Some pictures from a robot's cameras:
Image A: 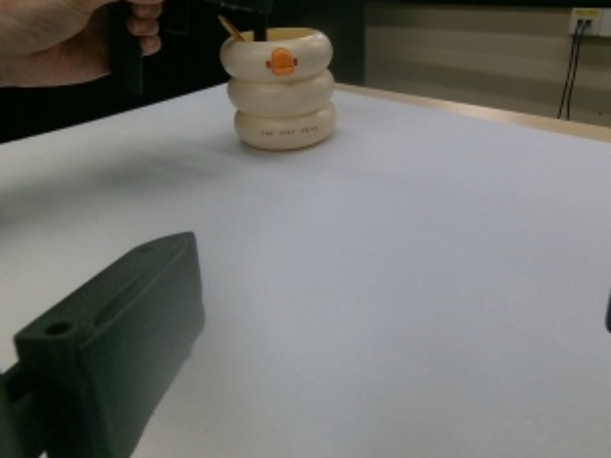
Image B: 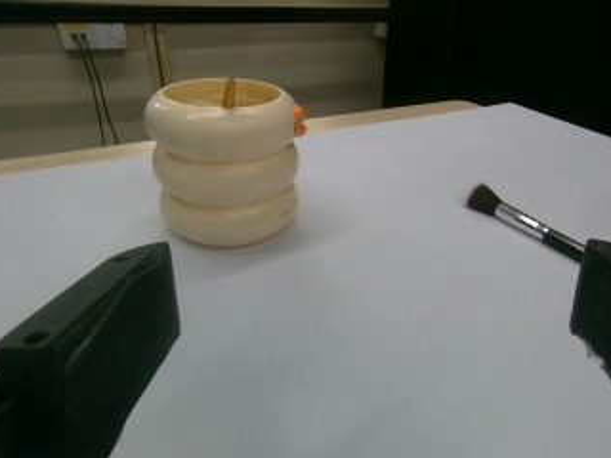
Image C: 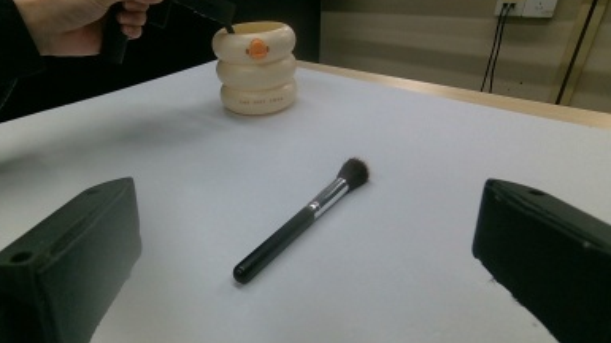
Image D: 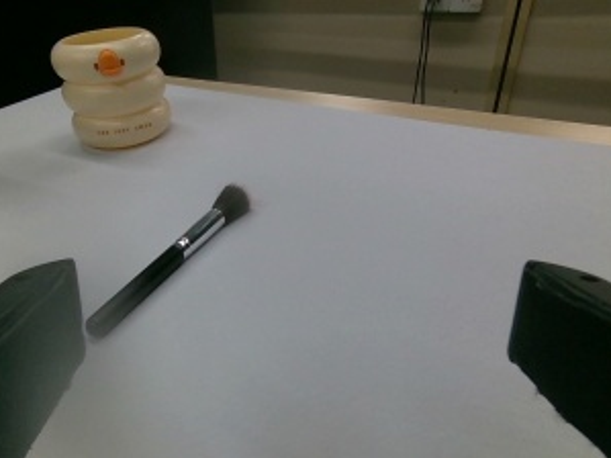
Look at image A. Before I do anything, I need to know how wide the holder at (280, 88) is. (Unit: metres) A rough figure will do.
roughly 0.10 m
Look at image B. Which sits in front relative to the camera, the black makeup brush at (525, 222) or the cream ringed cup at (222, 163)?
The cream ringed cup is nearer the lens.
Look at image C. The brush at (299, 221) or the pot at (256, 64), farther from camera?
That would be the pot.
